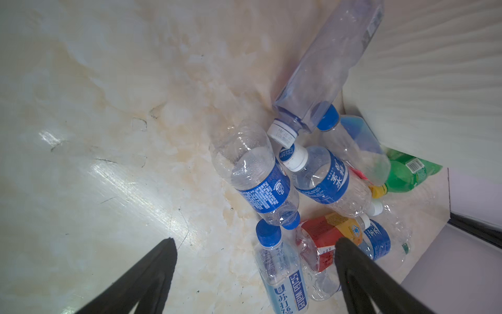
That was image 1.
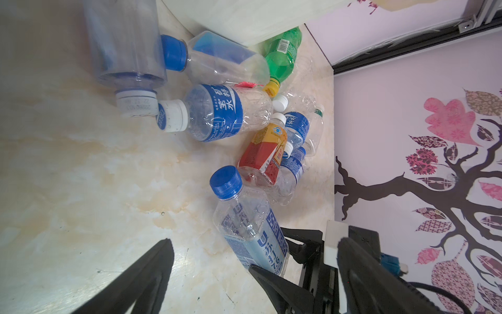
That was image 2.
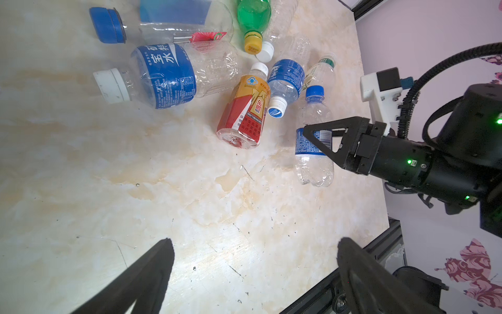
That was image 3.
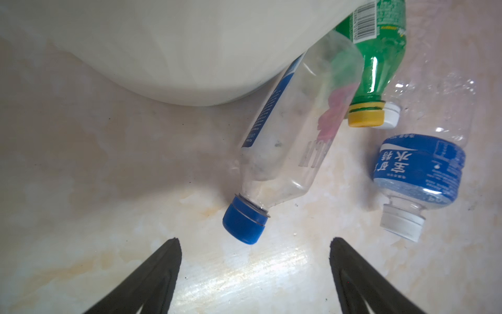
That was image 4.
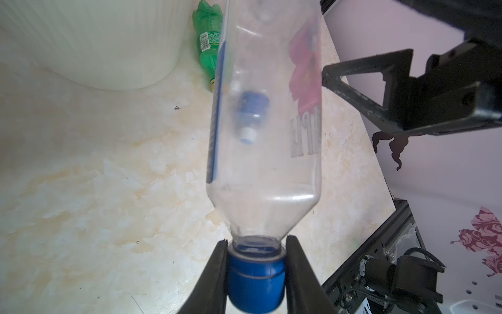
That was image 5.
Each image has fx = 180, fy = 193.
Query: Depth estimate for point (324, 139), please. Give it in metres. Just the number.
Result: 0.484
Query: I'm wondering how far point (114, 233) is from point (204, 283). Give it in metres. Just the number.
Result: 0.257
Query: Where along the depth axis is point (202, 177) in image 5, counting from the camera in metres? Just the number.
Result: 0.312
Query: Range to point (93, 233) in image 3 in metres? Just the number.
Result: 0.182
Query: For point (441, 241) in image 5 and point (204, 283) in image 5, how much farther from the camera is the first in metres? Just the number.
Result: 0.489
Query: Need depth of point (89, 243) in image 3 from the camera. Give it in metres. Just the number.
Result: 0.179
